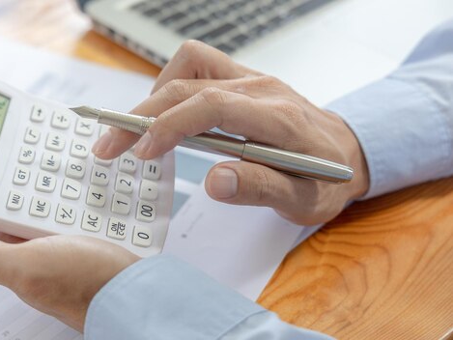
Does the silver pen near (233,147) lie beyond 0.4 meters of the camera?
yep

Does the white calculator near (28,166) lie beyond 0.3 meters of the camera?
yep

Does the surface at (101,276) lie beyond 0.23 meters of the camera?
yep

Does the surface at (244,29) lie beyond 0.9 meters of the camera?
nope

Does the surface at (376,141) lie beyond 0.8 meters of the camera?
nope

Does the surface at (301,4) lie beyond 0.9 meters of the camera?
nope

